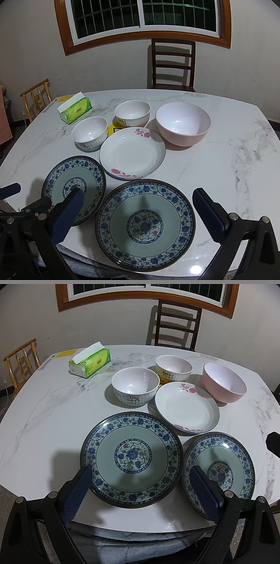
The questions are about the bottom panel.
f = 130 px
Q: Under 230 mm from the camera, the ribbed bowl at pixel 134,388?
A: no
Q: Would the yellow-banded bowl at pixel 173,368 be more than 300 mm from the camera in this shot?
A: yes
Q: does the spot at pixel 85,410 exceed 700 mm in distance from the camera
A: no
